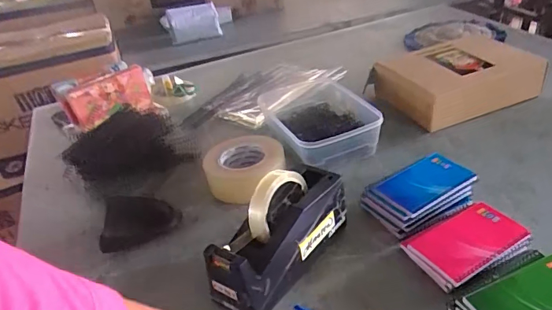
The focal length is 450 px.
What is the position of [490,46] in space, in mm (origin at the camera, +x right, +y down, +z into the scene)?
(497, -251, 1010)

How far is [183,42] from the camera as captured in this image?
6.713 feet

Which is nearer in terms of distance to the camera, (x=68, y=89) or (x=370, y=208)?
(x=370, y=208)

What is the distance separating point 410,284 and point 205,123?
618 millimetres

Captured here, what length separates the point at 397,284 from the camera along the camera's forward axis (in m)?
0.509

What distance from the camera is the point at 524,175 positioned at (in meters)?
0.642

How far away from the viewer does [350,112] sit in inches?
32.88

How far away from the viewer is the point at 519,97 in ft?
2.819

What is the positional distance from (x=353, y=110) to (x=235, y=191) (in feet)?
0.907

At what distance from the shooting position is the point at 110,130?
94.4 cm

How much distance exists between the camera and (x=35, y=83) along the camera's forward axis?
1680 millimetres

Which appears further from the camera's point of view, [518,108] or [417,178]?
[518,108]

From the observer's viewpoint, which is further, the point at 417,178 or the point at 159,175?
the point at 159,175

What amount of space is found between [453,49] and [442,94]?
0.200 meters

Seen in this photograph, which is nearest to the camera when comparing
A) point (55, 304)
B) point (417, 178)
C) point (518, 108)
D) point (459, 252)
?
point (55, 304)

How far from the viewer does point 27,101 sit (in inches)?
67.26

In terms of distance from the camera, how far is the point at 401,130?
82.6cm

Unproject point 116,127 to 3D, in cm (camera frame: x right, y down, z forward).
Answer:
(-31.1, -5.0, 94.0)

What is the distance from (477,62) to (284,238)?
0.630m

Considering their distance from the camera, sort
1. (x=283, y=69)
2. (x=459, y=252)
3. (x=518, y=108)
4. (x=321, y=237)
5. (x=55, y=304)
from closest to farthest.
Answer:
(x=55, y=304)
(x=459, y=252)
(x=321, y=237)
(x=518, y=108)
(x=283, y=69)

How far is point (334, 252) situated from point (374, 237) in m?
0.066

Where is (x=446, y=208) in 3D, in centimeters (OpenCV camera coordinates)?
(24.2, 7.5, 60.4)

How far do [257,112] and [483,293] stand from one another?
0.642 metres
